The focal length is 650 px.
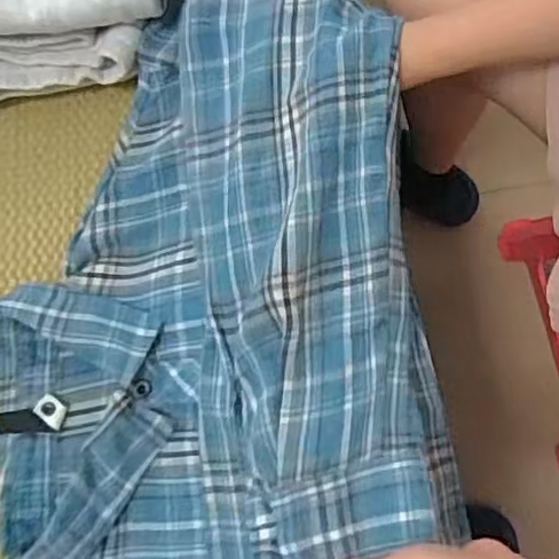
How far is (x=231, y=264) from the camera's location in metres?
0.475

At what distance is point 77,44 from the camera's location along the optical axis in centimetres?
53.7

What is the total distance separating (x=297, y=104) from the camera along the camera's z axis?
1.480ft

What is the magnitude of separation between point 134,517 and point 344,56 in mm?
362

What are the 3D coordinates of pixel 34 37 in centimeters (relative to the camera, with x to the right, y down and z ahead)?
(-19.0, -19.5, 52.5)

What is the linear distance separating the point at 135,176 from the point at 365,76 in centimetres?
20.9

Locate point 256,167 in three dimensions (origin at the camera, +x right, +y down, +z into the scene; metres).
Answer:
(-0.015, -0.082, 0.464)

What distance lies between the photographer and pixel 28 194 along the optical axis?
587 millimetres

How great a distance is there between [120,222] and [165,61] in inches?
5.22

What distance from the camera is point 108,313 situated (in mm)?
534

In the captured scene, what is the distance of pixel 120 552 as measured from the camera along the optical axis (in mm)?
547

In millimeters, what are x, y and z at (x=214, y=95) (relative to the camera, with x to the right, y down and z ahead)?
(-48, -141, 490)

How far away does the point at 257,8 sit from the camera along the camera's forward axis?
0.478m

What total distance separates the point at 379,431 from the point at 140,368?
184mm

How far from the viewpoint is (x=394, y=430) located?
0.445 meters

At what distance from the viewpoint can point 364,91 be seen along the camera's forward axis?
0.440m
